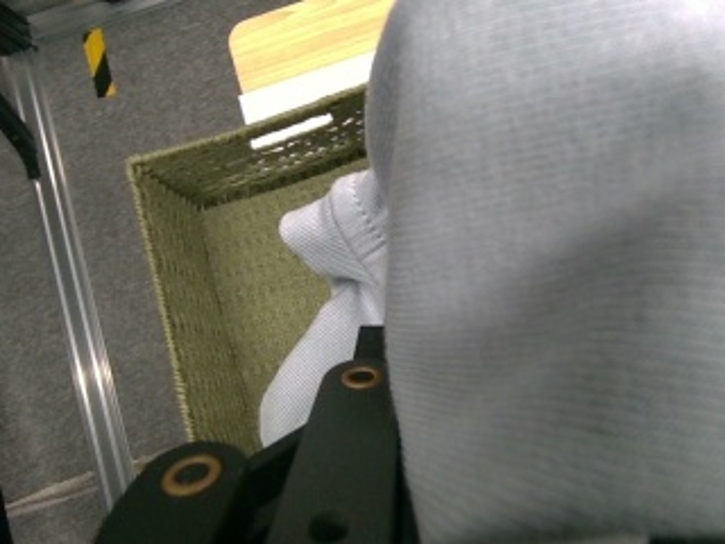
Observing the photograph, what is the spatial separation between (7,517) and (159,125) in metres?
0.962

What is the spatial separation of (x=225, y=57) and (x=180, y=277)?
974 millimetres

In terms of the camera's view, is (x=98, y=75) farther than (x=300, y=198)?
Yes

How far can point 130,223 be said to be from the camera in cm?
122.2

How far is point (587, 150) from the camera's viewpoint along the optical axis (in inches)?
2.43

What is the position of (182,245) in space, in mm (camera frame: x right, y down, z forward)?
(-159, -23, 455)

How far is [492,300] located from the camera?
0.217 feet

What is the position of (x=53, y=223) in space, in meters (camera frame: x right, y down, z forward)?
(-0.728, -0.116, 1.233)

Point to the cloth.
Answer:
(608, 282)

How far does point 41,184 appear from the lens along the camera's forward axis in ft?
4.089

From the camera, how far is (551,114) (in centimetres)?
6.3

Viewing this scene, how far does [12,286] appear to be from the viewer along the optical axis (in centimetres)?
124.3

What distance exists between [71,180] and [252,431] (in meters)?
1.050

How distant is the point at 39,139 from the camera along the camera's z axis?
4.130 feet

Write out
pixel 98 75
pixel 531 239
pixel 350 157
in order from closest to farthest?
pixel 531 239 → pixel 350 157 → pixel 98 75

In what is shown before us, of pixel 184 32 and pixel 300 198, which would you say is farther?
pixel 184 32

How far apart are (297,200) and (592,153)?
0.455 meters

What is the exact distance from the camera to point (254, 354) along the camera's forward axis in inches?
19.29
